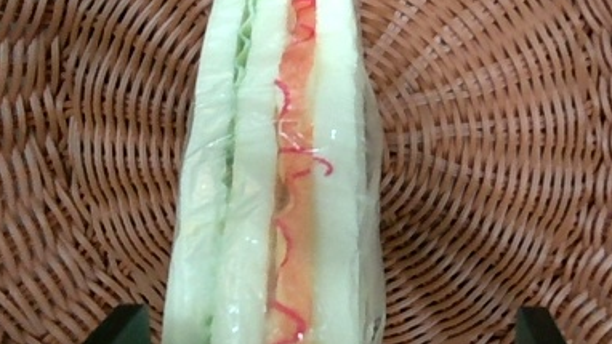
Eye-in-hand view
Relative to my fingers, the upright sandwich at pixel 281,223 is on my left.
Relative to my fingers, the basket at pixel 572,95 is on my right.
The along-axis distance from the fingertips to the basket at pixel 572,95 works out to 8.9 cm.
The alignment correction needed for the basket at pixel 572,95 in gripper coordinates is 8.7 cm to the right and 4.7 cm up.
